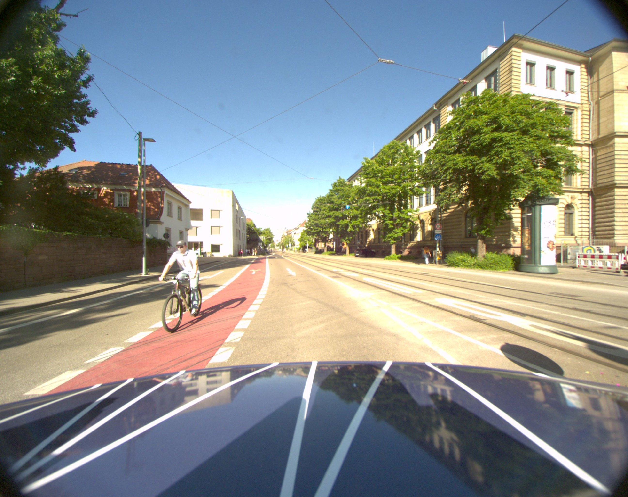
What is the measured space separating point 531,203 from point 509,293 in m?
8.92

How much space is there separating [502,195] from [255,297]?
57.3 feet

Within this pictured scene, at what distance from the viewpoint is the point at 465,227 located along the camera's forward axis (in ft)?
78.8

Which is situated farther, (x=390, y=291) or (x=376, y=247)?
(x=376, y=247)

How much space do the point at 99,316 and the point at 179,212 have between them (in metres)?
25.6

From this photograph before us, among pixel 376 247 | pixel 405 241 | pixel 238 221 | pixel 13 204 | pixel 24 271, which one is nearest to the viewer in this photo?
pixel 24 271

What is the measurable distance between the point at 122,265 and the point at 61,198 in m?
5.04

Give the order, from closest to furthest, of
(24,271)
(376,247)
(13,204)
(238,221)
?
(24,271) → (13,204) → (376,247) → (238,221)

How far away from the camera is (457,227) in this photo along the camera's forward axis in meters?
24.7

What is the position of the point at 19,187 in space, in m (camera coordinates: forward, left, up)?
(12.05, 16.16, 3.44)

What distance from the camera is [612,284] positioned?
9697mm

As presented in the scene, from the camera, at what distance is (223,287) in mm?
10136

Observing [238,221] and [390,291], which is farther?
[238,221]

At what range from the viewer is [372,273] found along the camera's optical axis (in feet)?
46.1

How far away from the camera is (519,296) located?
7.21 meters

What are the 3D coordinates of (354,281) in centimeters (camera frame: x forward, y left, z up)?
(1100, -198, -151)

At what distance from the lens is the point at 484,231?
1581 centimetres

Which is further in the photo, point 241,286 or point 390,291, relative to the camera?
point 241,286

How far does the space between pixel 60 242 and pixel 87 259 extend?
1874mm

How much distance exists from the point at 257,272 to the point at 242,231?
47519mm

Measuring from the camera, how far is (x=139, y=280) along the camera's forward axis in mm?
12601

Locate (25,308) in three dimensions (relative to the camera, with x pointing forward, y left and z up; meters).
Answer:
(6.98, 9.17, -1.80)

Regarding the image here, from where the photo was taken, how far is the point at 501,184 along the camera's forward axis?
13861 mm
